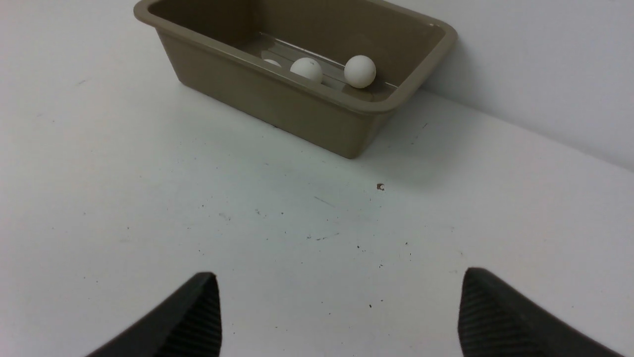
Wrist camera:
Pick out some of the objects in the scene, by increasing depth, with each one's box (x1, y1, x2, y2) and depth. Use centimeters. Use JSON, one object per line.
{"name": "brown plastic bin", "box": [134, 0, 457, 158], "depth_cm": 42.7}
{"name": "white ball", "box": [290, 58, 323, 83], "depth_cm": 53.1}
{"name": "white ball", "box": [344, 55, 376, 89], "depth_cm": 55.3}

